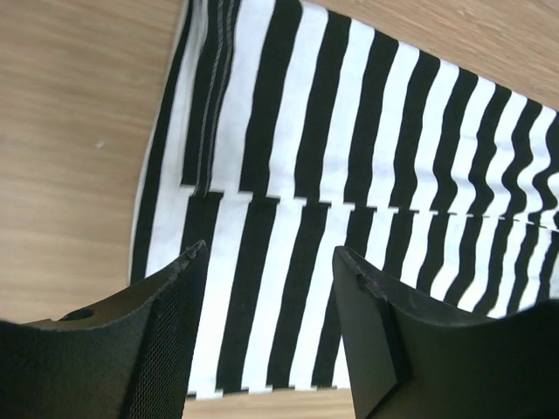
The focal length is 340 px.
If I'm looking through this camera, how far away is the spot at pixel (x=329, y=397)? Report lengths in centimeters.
28 cm
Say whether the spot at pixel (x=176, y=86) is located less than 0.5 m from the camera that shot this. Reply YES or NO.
YES
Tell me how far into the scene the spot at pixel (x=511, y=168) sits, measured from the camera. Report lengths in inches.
12 in
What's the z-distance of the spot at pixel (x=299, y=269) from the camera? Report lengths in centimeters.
25 cm
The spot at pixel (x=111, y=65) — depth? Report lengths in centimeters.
19 cm
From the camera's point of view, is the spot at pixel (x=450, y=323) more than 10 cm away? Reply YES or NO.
NO
